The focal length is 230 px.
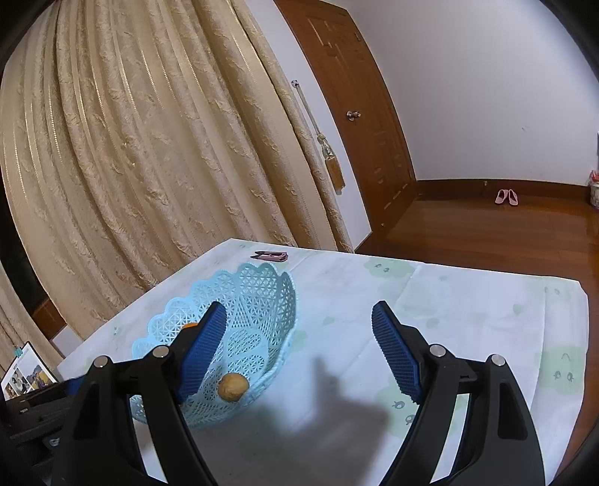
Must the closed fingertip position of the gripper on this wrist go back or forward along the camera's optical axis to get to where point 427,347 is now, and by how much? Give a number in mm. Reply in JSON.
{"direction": "back", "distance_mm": 60}

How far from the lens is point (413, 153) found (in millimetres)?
1924

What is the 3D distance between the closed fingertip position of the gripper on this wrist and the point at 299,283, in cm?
17.3

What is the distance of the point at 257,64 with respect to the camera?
0.728 meters

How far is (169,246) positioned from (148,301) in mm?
288

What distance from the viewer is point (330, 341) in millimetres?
195

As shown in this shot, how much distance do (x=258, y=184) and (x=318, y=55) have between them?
1.117 m

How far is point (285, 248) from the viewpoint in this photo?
0.411m

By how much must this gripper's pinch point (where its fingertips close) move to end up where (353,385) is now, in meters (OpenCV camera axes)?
(0.041, 0.069, 0.017)

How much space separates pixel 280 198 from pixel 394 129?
4.959ft

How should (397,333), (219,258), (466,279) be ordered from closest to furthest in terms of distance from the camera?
1. (397,333)
2. (466,279)
3. (219,258)

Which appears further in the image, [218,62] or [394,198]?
[394,198]

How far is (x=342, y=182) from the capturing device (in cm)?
125.8

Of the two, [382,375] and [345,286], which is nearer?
[382,375]

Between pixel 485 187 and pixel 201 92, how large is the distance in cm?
225.0

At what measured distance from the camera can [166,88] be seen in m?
0.580

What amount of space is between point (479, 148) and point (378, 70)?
3.852 feet

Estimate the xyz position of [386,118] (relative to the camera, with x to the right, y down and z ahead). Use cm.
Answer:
(77.8, -110.2, 167.0)

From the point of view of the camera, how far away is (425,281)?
207 mm

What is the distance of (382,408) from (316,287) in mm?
172

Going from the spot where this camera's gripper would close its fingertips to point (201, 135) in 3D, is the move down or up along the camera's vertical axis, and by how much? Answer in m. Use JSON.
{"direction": "up", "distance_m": 0.410}

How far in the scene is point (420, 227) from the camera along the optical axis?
1649mm

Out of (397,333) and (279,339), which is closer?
(397,333)

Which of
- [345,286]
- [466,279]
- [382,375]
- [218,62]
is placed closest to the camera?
[382,375]

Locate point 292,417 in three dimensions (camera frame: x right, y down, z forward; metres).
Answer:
(-0.003, 0.130, 0.138)

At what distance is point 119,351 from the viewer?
0.301 meters

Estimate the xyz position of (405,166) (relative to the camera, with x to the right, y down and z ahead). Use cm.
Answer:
(101.4, -73.9, 190.2)
